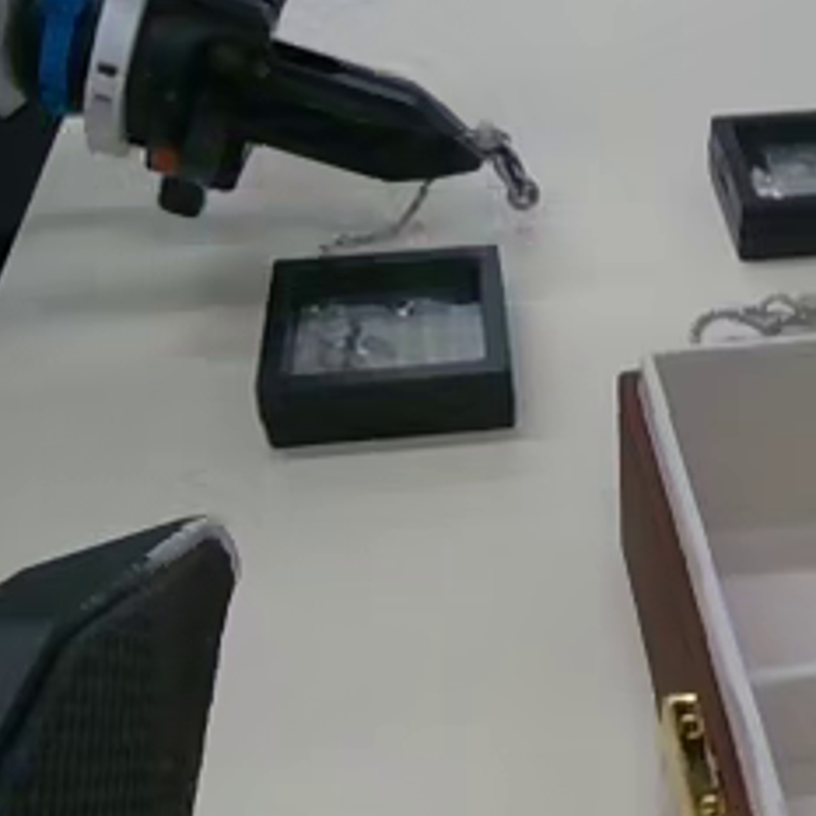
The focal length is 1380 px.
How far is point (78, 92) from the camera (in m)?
0.413
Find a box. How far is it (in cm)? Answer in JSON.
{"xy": [383, 344], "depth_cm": 40.2}
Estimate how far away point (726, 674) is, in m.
0.229
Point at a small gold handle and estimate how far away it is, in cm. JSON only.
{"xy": [688, 751], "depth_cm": 22.7}
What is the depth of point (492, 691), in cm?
30.6
